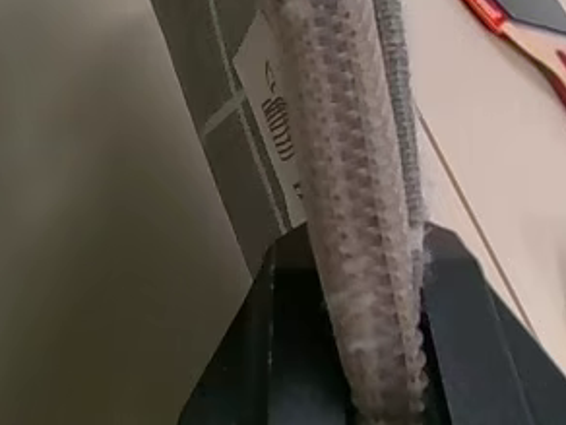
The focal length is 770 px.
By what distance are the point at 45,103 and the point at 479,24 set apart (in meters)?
0.32

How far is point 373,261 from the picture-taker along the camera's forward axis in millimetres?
62

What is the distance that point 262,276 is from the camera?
75 mm

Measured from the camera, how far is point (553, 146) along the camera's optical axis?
38.6 centimetres

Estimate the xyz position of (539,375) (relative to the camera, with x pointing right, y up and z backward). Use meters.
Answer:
(0.021, -0.013, -0.063)

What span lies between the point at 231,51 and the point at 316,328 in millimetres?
58

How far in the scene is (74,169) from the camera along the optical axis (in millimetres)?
161

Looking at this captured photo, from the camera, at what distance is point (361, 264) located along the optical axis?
0.06 metres

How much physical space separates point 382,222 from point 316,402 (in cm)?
1.5

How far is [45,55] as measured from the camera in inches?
6.87

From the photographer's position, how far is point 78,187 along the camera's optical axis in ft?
0.52

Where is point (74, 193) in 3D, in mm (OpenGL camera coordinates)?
(-42, 4, -158)

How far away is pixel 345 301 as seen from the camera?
0.06 metres

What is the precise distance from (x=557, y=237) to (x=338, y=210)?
28.3cm

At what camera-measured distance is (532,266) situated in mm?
291

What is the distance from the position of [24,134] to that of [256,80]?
7.0 cm

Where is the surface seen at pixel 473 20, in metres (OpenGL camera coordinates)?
(0.106, 0.107, -0.419)
